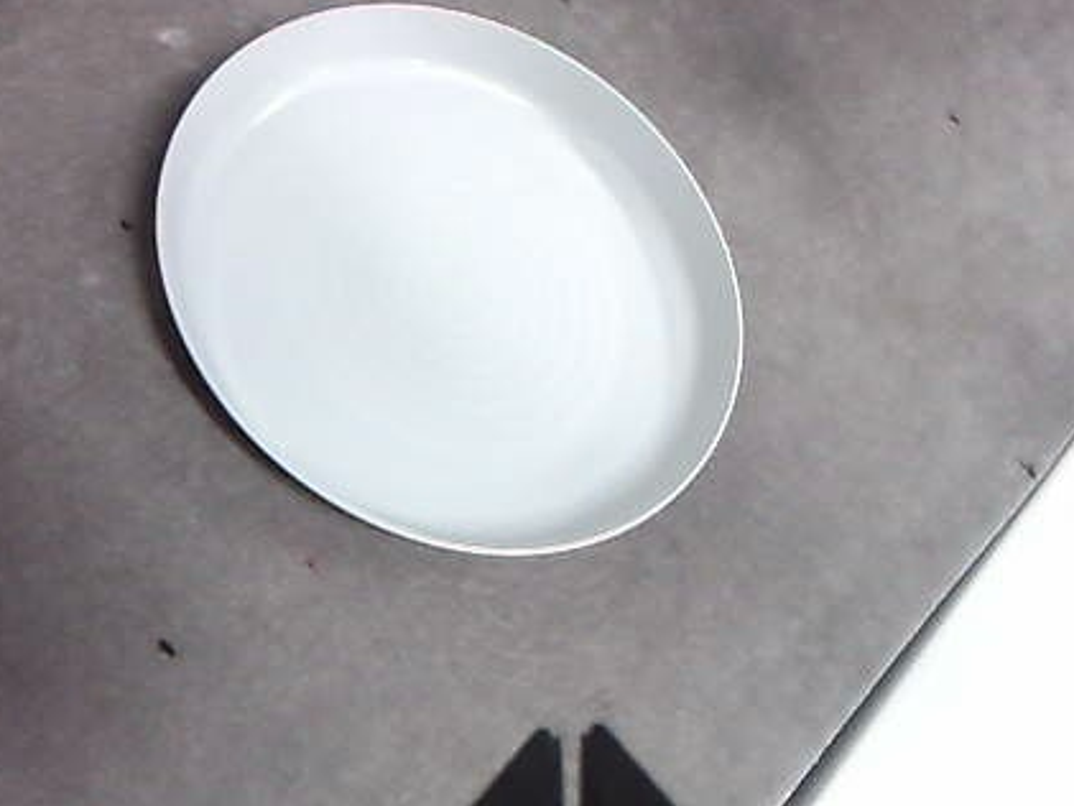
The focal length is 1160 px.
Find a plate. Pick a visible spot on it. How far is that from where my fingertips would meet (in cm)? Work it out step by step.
Where the fingertips would meet: at (581, 761), depth ≈ 12.3 cm
Plate: at (447, 276), depth ≈ 36.4 cm
Forward = object depth - fingertip depth = 36.4 - 12.3 = 24.1 cm
Right of the fingertips ≈ -4.0 cm
Down from the fingertips ≈ -9.5 cm
Distance = sqrt(forward^2 + right^2 + down^2) = sqrt(24.1^2 + (-4.0)^2 + (-9.5)^2) = 26.2 cm
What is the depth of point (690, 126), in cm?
43.6
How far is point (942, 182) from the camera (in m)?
0.487
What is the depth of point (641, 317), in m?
0.391
